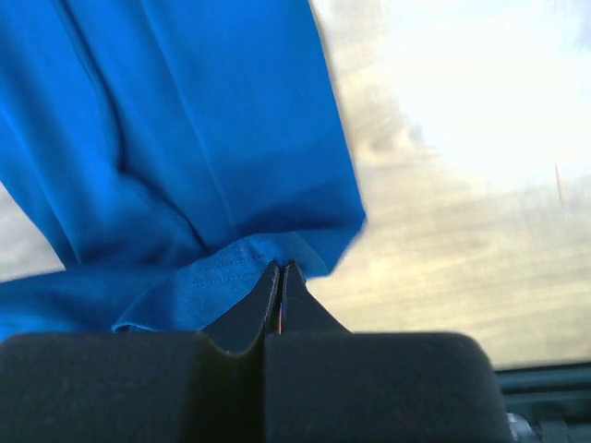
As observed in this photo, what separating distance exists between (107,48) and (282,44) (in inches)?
3.57

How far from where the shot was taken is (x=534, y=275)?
21.6 centimetres

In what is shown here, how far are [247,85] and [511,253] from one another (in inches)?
6.95

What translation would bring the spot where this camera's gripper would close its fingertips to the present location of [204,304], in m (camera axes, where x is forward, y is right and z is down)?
(0.009, -0.035, 0.016)

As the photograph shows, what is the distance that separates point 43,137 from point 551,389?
0.380 metres

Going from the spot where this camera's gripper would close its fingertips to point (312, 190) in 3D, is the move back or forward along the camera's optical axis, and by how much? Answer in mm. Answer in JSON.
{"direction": "forward", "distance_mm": 53}

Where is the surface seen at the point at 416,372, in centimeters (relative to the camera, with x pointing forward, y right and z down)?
(3.2, 1.1, 1.3)

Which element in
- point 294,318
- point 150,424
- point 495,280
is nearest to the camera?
point 150,424

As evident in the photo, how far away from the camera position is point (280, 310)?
103mm

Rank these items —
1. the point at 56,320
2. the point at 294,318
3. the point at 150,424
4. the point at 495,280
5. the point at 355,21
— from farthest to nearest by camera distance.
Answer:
1. the point at 495,280
2. the point at 56,320
3. the point at 355,21
4. the point at 294,318
5. the point at 150,424

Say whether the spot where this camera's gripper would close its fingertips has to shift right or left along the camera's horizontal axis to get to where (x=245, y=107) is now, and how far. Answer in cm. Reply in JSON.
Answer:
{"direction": "left", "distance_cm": 2.1}

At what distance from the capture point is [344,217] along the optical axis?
0.207m

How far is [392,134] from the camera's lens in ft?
0.610

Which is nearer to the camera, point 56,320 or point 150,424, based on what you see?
point 150,424

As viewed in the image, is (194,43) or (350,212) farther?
(350,212)

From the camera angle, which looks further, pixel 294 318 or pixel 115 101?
pixel 115 101

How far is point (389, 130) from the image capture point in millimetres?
185

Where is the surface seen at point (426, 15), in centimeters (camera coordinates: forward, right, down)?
(15.7, 5.6, -9.1)

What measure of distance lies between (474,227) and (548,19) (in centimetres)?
10.4

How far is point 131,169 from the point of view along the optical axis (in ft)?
0.712

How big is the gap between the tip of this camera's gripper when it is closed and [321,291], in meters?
0.104

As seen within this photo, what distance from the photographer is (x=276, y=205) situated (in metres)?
0.208

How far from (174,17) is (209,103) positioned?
42 mm

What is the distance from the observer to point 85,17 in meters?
0.176

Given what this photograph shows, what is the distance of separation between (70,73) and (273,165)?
11.8 centimetres

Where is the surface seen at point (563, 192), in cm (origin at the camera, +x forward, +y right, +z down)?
(18.8, 13.9, -1.6)

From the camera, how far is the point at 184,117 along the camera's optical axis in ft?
0.646
